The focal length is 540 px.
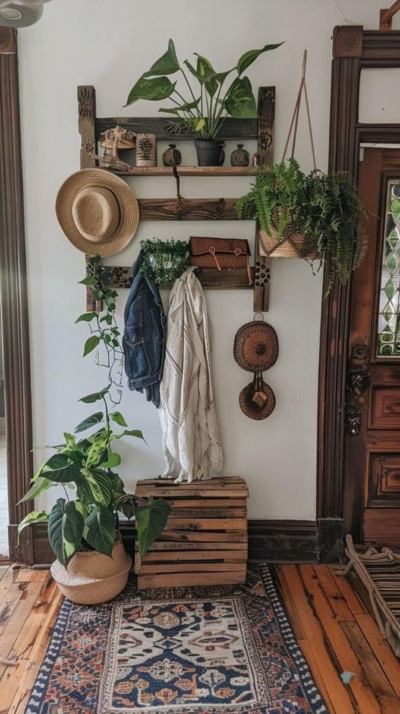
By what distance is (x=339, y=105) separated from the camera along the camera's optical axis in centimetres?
245

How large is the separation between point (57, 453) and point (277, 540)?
119 cm

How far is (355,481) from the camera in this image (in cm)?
274

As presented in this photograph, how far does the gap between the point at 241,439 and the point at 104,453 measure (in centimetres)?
69

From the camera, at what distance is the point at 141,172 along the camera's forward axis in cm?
244

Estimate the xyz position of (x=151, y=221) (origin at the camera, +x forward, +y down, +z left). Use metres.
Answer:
(2.54, -0.64, 0.23)

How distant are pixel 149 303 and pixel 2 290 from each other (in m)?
0.71

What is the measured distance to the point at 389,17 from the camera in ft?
7.84

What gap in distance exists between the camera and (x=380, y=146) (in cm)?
254

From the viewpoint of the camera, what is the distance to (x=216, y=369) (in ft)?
8.71

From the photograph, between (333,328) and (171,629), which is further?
(333,328)

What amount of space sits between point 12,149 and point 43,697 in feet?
7.36

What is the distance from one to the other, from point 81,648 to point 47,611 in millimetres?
332

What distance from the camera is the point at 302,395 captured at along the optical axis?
2.68 meters

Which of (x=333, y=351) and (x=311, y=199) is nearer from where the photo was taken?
(x=311, y=199)

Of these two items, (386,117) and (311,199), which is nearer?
(311,199)

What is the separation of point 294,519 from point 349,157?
5.84ft

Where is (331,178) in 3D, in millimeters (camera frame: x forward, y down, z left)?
(2121, -706, -522)

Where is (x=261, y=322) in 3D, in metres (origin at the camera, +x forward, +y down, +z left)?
(2.61, -0.17, -0.30)

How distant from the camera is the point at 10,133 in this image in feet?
8.08

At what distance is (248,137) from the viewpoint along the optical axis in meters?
2.48
